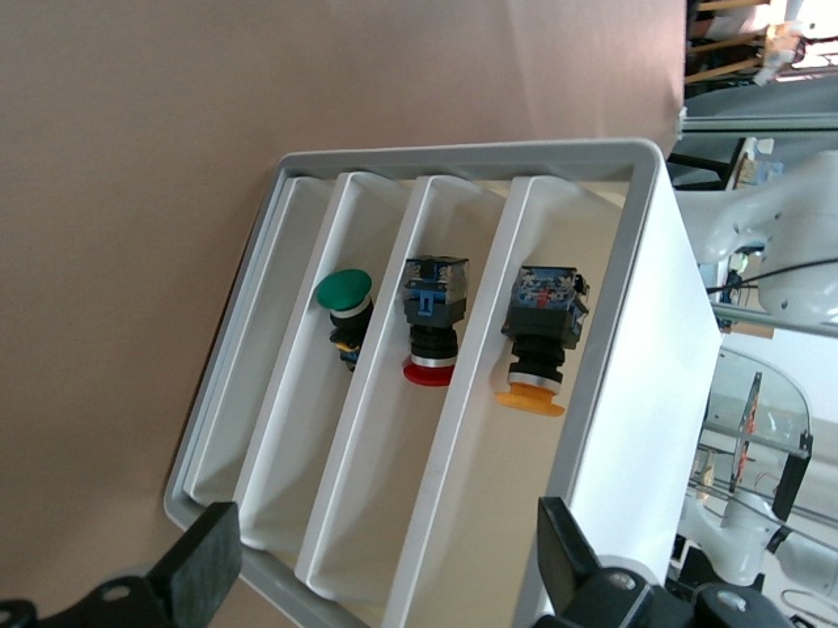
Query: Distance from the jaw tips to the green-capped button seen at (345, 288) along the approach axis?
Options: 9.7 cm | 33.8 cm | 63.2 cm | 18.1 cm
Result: 18.1 cm
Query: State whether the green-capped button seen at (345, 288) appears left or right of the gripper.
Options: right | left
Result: left
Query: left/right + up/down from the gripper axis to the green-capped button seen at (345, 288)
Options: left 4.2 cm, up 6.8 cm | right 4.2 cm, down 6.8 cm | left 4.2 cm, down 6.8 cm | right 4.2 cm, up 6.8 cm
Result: left 4.2 cm, up 6.8 cm
